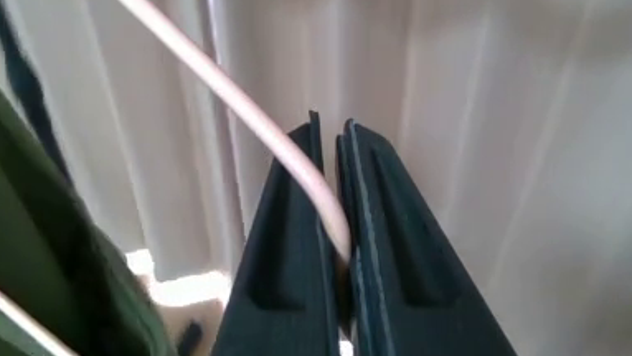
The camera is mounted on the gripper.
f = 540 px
(1) How much extra depth does the surface at [205, 101] have over the surface at [563, 51]?
A: 0.205m
B: 0.418m
Solution: A
(2) How far apart, point to point, are the surface at [93, 149] and the surface at [146, 89]?
A: 0.383m
B: 0.134m
C: 0.079m
D: 0.226m
Solution: D
(3) What's the camera's distance to the surface at [93, 149]?
A: 0.948m
B: 1.995m
C: 0.450m
Solution: A
(4) Of the surface at [98, 66] and the surface at [613, 45], which is a longer way from the camera?
A: the surface at [98, 66]
B: the surface at [613, 45]
Solution: A
(5) If I drew a straight line from the surface at [205, 101] to the surface at [98, 66], how long would it be?
A: 0.368m
B: 0.121m
C: 0.254m
D: 0.175m
Solution: D
(6) I'd like the distance from the camera to the surface at [565, 27].
A: 0.271m
B: 0.560m
Solution: B
